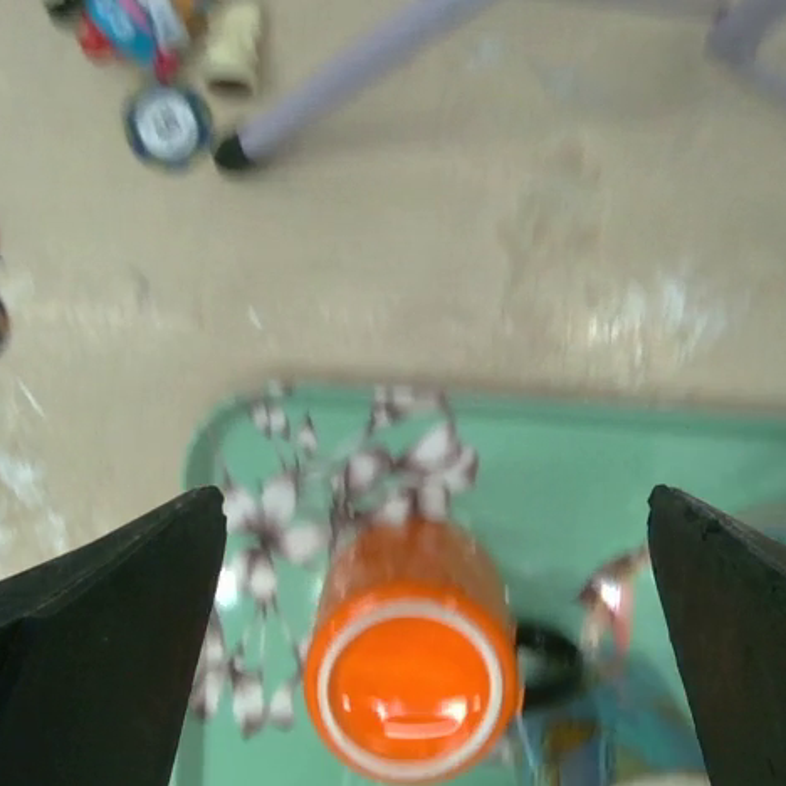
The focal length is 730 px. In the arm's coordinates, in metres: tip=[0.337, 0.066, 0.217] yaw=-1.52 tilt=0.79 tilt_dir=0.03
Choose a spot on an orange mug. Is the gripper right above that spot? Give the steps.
Orange mug: at (410, 662)
Going straight down, the gripper lands at: (429, 459)
Offset right in the picture: about -0.008 m
Offset up in the picture: about -0.070 m
Picture right, in the arm's axes = (cos(yaw), sin(yaw)) = (cos(-1.52), sin(-1.52)) = (0.051, -0.999)
Picture up, in the arm's axes = (-sin(yaw), cos(yaw)) = (0.999, 0.051)
Move = offset right * picture right + offset up * picture up = -0.008 * (0.051, -0.999) + (-0.070) * (0.999, 0.051) = (-0.070, 0.004) m
New position = tip + move = (0.337, 0.066) + (-0.070, 0.004) = (0.267, 0.070) m
Distance to move = sqrt((-0.070)^2 + 0.004^2) = 0.070 m
Lined up (within 0.02 m)? 0.070 >= 0.02, so no
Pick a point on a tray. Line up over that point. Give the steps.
Tray: at (555, 462)
Going straight down, the gripper lands at: (429, 459)
Offset right in the picture: about 0.061 m
Offset up in the picture: about -0.002 m
Picture right, in the arm's axes = (cos(yaw), sin(yaw)) = (cos(-1.52), sin(-1.52)) = (0.051, -0.999)
Picture up, in the arm's axes = (-sin(yaw), cos(yaw)) = (0.999, 0.051)
Move = offset right * picture right + offset up * picture up = 0.061 * (0.051, -0.999) + (-0.002) * (0.999, 0.051) = (0.001, -0.061) m
New position = tip + move = (0.337, 0.066) + (0.001, -0.061) = (0.338, 0.005) m
Distance to move = sqrt(0.001^2 + (-0.061)^2) = 0.061 m
Lined up already (within 0.02 m)? 0.061 >= 0.02, so no
